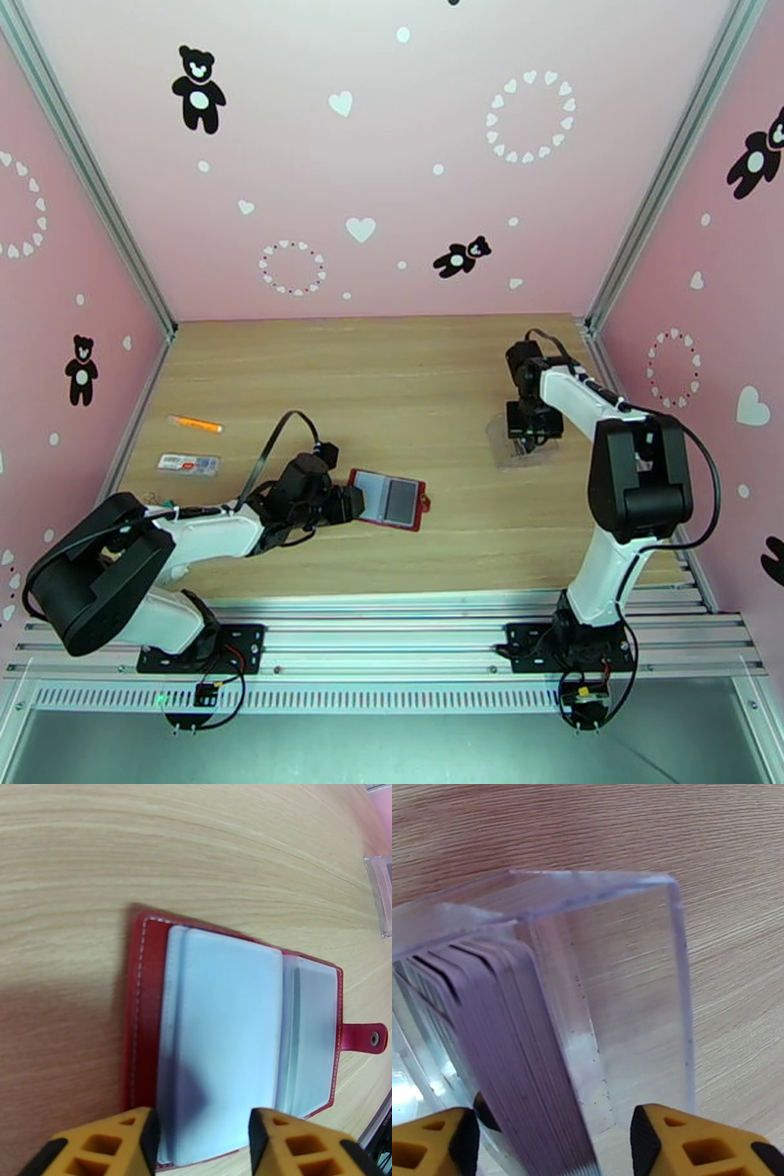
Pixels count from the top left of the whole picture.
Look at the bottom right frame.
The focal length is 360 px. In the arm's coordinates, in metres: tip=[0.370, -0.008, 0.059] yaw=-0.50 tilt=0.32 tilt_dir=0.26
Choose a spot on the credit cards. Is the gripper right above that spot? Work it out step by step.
Credit cards: pixel (522, 1036)
Where the gripper would land: (559, 1123)
Offset right in the picture ≈ -0.011 m
Offset up in the picture ≈ 0.037 m
Picture right, in the arm's axes = (cos(yaw), sin(yaw)) = (cos(-0.50), sin(-0.50)) = (0.878, -0.479)
Picture up, in the arm's axes = (-sin(yaw), cos(yaw)) = (0.479, 0.878)
Move = offset right * picture right + offset up * picture up = -0.011 * (0.878, -0.479) + 0.037 * (0.479, 0.878) = (0.008, 0.038) m
Target = tip + move = (0.370, -0.008) + (0.008, 0.038) = (0.378, 0.030) m
Length of the move = sqrt(0.008^2 + 0.038^2) = 0.039 m
Lined up (within 0.02 m)? 0.039 >= 0.02, so no
